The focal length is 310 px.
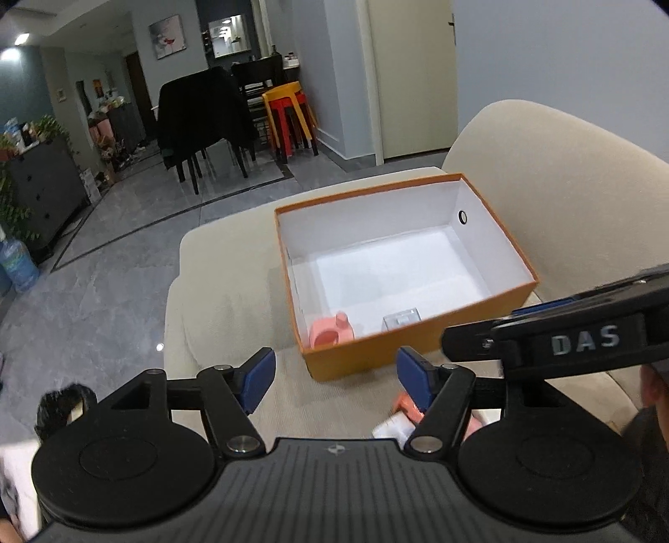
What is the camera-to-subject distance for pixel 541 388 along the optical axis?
77mm

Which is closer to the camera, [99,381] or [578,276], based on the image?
[578,276]

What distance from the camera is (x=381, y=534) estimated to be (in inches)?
1.44

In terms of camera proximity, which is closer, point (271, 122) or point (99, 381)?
point (99, 381)

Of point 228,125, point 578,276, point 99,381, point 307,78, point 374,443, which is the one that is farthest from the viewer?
point 307,78

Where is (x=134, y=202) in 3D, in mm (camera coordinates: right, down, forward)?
(-1762, -663, 2272)

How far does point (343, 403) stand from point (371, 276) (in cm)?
19.7

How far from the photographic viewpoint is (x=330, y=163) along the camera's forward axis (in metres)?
2.089

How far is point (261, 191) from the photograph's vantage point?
1899 millimetres

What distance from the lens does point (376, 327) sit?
1.381 ft

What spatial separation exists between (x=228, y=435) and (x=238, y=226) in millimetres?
540

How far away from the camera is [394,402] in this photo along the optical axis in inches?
13.81

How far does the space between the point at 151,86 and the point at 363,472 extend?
4797 mm

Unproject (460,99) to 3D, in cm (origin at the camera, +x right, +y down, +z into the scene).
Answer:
(40.8, -58.6, 84.0)

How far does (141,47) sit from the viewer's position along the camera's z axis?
8.872 feet

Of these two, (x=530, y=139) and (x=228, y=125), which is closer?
(x=530, y=139)

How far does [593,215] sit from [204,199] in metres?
2.118

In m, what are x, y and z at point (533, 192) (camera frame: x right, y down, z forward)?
(0.346, -0.150, 0.451)

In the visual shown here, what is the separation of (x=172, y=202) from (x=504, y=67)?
7.232 ft

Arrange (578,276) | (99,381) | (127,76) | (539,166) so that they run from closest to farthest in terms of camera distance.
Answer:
(578,276) → (539,166) → (99,381) → (127,76)

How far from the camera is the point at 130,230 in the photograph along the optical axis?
6.040ft

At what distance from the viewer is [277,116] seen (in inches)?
80.00

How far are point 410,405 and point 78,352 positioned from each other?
1.421 m
